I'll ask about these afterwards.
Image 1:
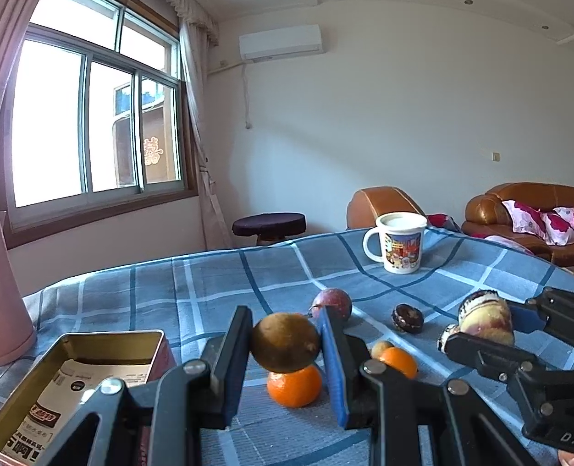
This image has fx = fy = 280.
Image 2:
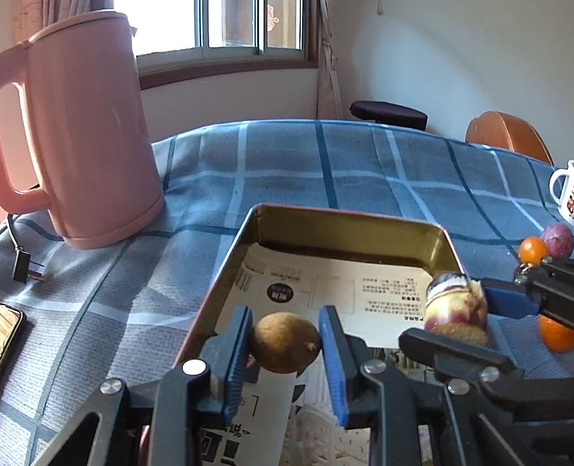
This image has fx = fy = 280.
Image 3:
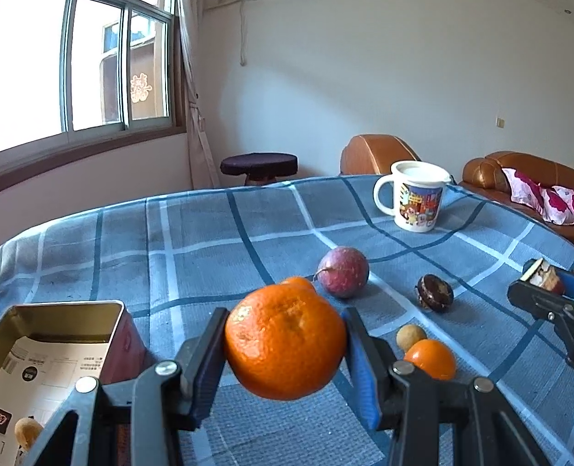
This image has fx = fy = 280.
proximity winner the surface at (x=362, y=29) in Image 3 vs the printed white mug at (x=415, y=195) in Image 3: printed white mug at (x=415, y=195) in Image 3
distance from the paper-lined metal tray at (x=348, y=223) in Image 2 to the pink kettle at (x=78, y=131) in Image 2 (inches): 9.8
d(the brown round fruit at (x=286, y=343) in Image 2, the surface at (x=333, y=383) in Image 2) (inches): 1.0
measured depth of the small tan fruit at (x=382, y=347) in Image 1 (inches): 10.1
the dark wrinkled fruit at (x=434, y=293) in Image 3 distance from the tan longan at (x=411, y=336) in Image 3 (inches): 2.6
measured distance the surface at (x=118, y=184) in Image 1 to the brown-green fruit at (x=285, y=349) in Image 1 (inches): 73.5
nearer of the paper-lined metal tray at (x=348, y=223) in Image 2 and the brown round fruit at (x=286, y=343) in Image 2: brown round fruit
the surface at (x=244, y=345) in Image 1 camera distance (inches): 3.8
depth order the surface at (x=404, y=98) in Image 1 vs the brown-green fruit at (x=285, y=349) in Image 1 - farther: surface at (x=404, y=98) in Image 1
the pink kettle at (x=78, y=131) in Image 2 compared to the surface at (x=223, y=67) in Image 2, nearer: pink kettle at (x=78, y=131) in Image 2
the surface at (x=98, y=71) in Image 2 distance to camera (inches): 7.0
